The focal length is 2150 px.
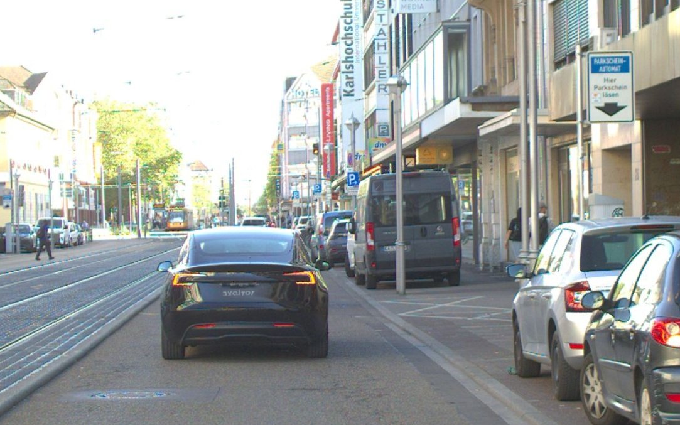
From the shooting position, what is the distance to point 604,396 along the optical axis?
15.4m

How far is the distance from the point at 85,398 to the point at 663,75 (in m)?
10.5

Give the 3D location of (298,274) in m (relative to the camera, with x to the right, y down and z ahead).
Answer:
(-0.43, 0.64, 22.49)

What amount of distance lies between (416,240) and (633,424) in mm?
27987

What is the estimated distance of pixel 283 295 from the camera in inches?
890

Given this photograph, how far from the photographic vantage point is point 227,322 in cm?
2247

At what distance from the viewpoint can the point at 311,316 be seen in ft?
73.5

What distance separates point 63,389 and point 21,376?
0.95 meters

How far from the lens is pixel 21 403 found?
56.1 ft

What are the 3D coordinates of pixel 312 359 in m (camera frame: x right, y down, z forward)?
(-0.29, 1.54, 22.64)

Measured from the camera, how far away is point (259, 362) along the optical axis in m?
23.1

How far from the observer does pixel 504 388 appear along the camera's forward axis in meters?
19.3

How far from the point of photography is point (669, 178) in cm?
3488

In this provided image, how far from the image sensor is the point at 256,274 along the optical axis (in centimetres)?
2237

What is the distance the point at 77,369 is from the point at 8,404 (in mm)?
4232

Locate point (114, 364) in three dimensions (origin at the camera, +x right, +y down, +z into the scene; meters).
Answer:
(-2.44, 1.63, 23.19)
